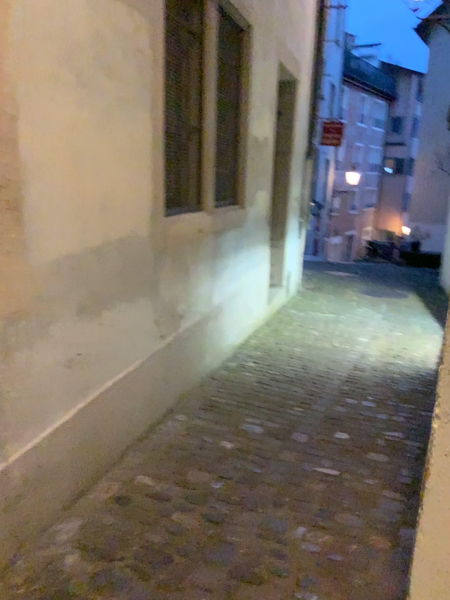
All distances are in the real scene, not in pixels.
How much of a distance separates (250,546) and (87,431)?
747 mm

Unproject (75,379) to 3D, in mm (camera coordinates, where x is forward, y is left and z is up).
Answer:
(1831, 550, -318)

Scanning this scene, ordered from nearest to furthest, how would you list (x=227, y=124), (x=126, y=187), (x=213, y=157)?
(x=126, y=187) < (x=213, y=157) < (x=227, y=124)

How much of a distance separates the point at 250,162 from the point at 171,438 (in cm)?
251

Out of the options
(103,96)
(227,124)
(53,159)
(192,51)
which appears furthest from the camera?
(227,124)

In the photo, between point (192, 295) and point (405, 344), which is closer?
point (192, 295)

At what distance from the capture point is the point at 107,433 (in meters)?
2.11

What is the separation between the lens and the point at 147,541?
5.57 feet

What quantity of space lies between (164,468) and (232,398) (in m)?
0.93

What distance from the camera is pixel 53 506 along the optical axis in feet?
5.79

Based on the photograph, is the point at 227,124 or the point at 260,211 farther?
the point at 260,211

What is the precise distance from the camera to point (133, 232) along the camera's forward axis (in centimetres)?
219

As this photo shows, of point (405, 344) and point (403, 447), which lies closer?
point (403, 447)

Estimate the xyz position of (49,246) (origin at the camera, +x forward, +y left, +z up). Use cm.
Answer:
(160, 57, 15)

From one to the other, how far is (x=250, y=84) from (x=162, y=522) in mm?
3322

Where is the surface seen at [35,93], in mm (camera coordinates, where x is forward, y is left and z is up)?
(1465, 558, 589)

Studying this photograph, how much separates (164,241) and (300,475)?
1.30 meters

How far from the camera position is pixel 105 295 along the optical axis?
2.00 m

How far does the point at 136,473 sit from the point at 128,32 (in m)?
1.79

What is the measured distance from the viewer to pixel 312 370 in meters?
3.62

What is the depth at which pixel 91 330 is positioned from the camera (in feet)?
6.30

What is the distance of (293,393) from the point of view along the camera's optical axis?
3152 millimetres

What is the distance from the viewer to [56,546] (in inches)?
64.5
